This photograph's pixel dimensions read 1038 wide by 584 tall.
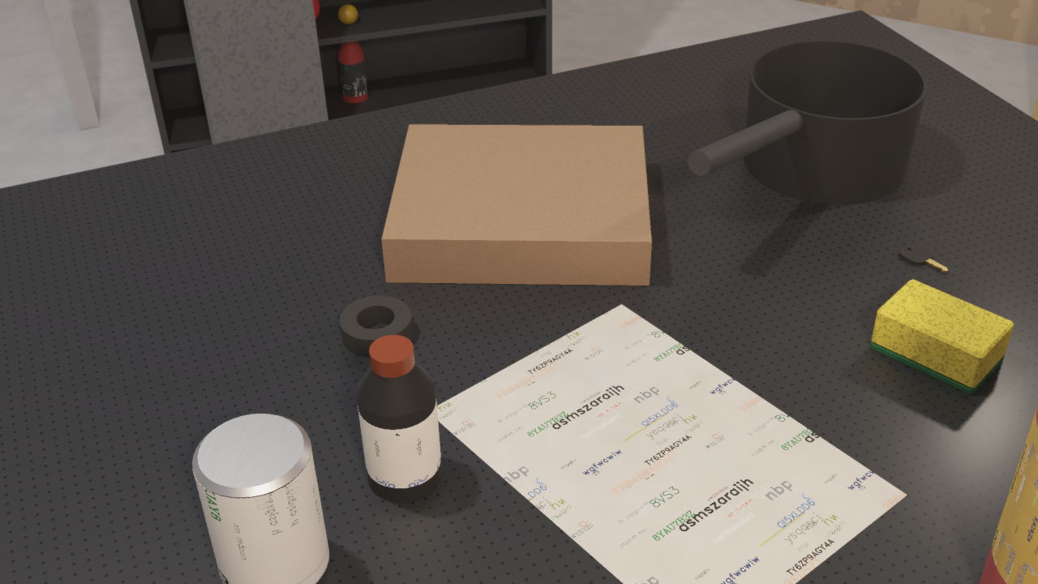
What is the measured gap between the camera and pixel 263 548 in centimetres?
74.9

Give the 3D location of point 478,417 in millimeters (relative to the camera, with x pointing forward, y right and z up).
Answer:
(928, -31, -98)

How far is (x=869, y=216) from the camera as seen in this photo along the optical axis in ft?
3.750

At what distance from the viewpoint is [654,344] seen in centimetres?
99.5

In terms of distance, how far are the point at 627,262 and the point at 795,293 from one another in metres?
0.151

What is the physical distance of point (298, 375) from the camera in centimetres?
97.1

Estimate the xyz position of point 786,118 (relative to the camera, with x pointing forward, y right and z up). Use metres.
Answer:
(1.098, 0.247, 0.160)

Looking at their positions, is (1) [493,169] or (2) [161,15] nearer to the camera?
(1) [493,169]

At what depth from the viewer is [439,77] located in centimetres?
262.0

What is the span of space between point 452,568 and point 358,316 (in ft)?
0.898

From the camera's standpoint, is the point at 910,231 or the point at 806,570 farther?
the point at 910,231

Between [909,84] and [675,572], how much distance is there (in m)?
0.627

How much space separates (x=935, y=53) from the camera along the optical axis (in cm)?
310.9

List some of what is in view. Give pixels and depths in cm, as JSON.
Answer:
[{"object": "sponge", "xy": [941, 336], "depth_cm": 93.4}]

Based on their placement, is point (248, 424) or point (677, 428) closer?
point (248, 424)

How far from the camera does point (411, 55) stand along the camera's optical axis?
8.555 ft

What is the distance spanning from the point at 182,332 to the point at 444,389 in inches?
9.55

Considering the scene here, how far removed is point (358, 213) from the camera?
45.78 inches
